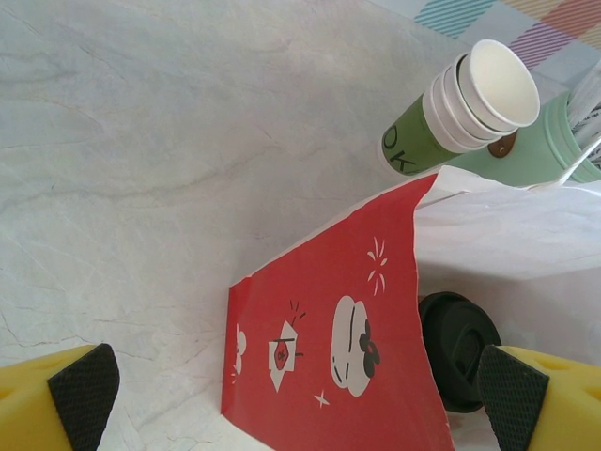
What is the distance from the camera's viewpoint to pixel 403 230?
117mm

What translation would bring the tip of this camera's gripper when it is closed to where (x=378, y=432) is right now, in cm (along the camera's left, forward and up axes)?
(-2.8, 3.4, -3.6)

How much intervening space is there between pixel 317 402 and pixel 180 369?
0.575 ft

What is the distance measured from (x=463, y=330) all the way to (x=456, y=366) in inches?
1.19

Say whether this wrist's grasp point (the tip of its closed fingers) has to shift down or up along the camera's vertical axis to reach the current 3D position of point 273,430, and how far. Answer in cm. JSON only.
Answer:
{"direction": "down", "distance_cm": 8.0}

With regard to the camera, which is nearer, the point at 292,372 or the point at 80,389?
the point at 80,389

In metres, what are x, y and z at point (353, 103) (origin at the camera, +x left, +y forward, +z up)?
(-0.073, 0.461, 0.154)

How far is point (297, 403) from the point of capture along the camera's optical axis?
188 millimetres

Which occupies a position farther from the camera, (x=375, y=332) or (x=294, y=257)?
(x=294, y=257)

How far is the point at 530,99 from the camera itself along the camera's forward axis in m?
0.343

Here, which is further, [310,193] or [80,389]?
[310,193]

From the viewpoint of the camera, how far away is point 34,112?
311 millimetres

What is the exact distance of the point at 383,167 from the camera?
45.3 centimetres

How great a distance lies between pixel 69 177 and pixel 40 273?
8.3 cm

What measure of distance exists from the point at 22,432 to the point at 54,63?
14.34 inches

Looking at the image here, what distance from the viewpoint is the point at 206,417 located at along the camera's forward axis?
302 mm

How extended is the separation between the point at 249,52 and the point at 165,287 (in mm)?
278

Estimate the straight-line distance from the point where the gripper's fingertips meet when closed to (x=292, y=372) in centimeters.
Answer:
11.5

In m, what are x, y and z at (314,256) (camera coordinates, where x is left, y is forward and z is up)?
(-0.010, 0.187, -0.015)

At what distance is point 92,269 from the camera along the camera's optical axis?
29.8cm

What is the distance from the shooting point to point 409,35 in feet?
1.778

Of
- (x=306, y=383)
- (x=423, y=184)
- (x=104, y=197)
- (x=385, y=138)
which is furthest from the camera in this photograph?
(x=385, y=138)

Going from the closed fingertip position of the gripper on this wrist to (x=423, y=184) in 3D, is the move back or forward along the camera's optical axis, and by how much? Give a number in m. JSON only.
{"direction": "forward", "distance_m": 0.023}

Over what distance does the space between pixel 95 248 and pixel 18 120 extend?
12.6 centimetres

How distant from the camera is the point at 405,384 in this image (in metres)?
0.114

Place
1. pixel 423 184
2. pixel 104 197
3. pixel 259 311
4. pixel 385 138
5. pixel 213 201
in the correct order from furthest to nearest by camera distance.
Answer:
pixel 385 138
pixel 213 201
pixel 104 197
pixel 259 311
pixel 423 184

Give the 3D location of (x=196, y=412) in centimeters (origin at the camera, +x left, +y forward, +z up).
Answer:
(8.1, 30.1, -15.2)
